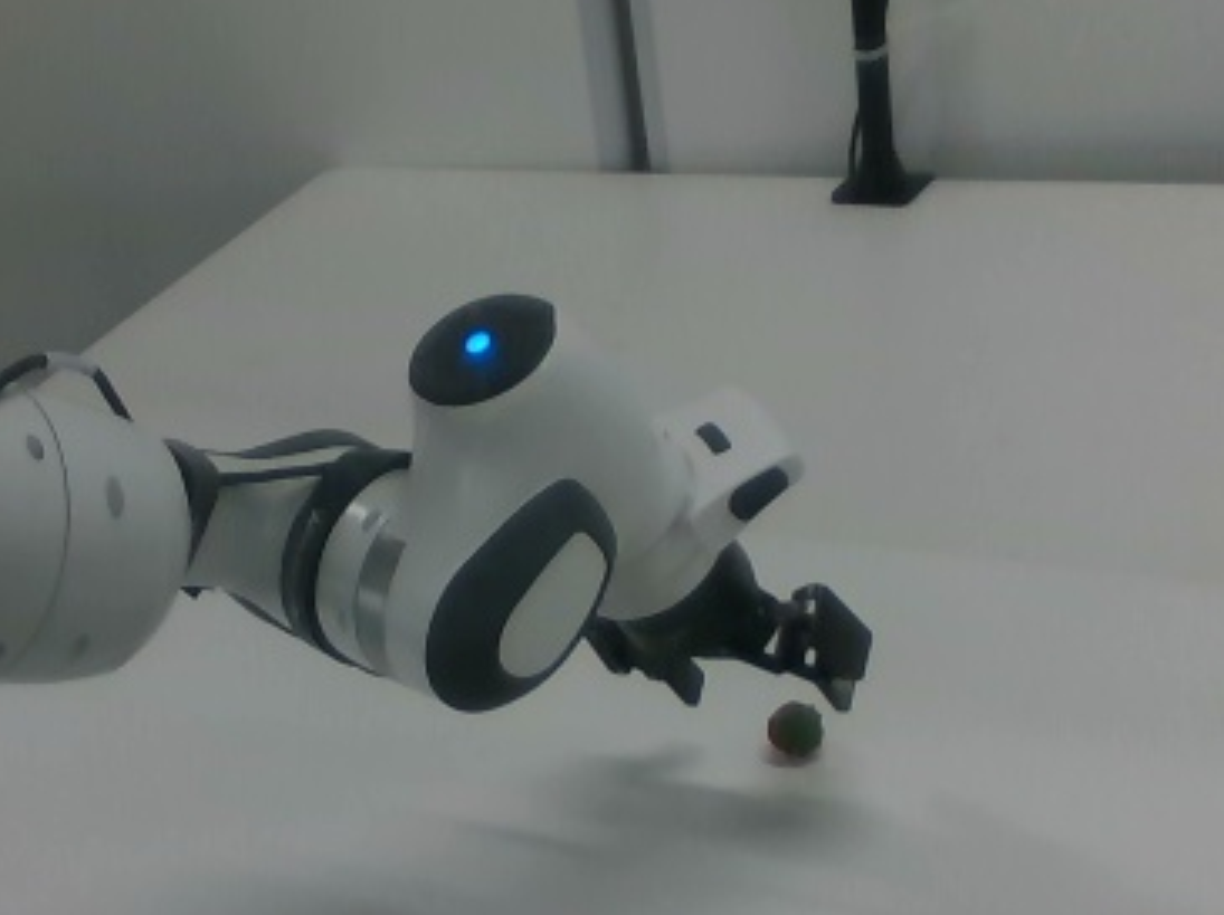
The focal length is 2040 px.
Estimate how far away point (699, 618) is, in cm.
101.3
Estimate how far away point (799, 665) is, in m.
1.07
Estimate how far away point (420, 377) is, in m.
0.89
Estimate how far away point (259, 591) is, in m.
0.94
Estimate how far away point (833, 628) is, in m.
1.04
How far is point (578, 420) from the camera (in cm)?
88.6
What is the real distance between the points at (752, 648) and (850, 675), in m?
0.05
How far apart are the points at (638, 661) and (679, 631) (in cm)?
11.8
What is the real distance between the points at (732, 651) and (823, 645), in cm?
4.8
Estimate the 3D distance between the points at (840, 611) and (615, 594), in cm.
14.0
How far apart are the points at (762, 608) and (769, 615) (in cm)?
0.6
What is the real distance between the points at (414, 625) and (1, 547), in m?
0.24
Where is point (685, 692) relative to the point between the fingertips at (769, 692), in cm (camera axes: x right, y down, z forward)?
-4.6, 0.0, 1.0
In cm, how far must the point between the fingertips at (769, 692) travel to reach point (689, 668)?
4.7
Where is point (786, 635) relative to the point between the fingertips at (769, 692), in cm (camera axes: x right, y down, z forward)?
-0.1, -3.3, -6.3
